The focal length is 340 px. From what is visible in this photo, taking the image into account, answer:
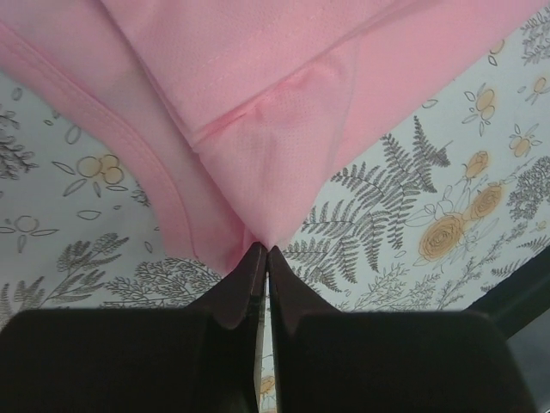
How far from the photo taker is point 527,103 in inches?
8.19

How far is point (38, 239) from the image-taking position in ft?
0.48

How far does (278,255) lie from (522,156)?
0.691 ft

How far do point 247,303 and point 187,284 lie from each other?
0.11 metres

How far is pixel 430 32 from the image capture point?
154 mm

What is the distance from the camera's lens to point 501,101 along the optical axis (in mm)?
200

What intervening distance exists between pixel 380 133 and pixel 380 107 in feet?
0.04

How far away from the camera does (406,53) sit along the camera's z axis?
0.15m

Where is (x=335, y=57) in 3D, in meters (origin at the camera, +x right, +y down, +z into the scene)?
(0.028, -0.063, 0.140)

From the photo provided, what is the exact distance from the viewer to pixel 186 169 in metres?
0.15

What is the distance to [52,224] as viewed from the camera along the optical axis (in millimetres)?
145

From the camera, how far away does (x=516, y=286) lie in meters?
0.33

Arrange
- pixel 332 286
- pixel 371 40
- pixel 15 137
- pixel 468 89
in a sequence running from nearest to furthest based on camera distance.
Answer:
pixel 15 137 < pixel 371 40 < pixel 468 89 < pixel 332 286

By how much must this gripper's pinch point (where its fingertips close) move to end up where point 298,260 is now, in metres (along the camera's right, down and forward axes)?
(0.020, 0.013, 0.057)

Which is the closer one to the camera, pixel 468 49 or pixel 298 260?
pixel 468 49

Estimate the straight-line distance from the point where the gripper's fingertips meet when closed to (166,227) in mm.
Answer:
50

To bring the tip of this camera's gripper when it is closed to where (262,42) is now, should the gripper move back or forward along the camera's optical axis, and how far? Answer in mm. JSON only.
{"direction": "back", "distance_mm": 22}

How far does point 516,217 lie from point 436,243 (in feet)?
0.27

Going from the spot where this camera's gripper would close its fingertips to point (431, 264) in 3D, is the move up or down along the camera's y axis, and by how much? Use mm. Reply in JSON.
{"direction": "down", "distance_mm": 24}

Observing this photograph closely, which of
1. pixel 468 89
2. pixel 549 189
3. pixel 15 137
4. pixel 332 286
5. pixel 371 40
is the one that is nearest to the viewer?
pixel 15 137

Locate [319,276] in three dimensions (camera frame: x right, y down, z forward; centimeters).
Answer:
(3.3, 4.4, 22.0)

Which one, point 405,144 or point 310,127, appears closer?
point 310,127

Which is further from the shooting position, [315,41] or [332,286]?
[332,286]

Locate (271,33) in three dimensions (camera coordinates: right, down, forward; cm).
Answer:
(0.1, -6.7, 12.7)

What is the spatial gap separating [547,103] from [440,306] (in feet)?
0.58

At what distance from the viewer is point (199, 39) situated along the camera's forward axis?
0.398 feet

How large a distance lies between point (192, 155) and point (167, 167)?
0.01 metres
